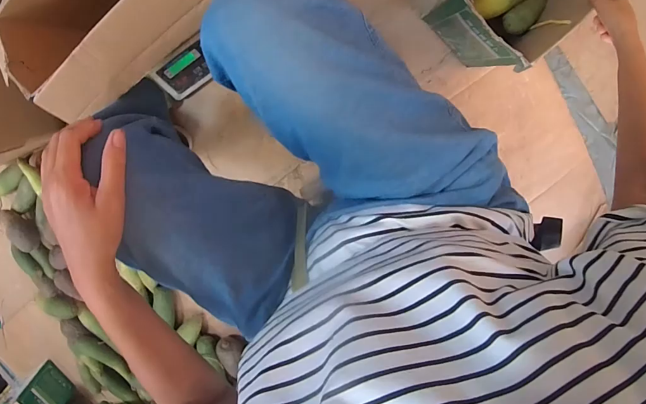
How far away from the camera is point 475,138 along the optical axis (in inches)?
15.45

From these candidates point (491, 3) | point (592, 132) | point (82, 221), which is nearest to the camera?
point (82, 221)

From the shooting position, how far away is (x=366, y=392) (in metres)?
0.223

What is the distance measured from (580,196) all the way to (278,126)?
737 millimetres

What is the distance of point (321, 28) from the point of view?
0.934 ft

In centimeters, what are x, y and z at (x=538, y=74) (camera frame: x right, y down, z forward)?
(45.3, -25.0, 69.3)

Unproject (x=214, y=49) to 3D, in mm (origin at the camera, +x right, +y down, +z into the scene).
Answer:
(-95, -128, 307)

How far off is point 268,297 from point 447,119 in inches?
10.57

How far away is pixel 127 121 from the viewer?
32.3 cm

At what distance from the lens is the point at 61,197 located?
257 mm

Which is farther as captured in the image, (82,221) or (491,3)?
(491,3)

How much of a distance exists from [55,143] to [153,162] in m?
0.091

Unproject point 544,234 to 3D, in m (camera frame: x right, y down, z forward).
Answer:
(0.240, 0.045, 0.378)

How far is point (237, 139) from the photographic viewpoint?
0.751 meters

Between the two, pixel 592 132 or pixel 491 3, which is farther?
pixel 592 132

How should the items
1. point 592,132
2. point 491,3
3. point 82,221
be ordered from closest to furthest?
point 82,221, point 491,3, point 592,132

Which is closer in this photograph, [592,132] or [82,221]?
[82,221]

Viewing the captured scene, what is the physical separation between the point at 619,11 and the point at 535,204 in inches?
18.59

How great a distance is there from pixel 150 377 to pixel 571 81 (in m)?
0.904

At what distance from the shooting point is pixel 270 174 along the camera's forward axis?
768 mm

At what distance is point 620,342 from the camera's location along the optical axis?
0.149m

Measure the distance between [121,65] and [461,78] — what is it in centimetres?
59.2

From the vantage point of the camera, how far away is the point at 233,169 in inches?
30.59
